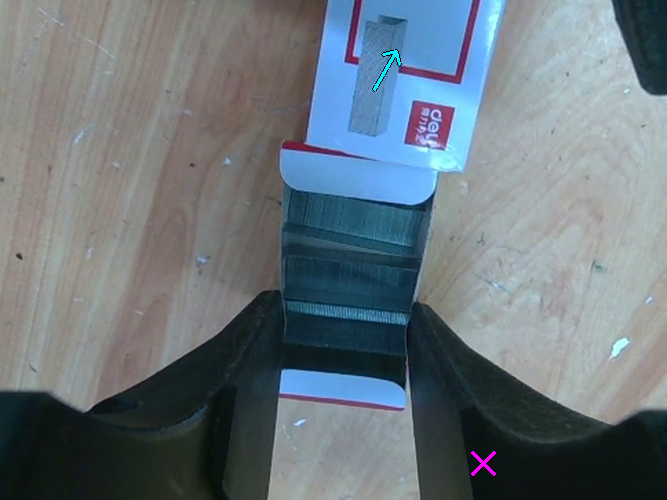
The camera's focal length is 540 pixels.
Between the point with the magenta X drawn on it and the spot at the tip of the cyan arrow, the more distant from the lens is the spot at the tip of the cyan arrow.
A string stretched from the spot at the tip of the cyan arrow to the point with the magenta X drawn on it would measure 8.9 centimeters.
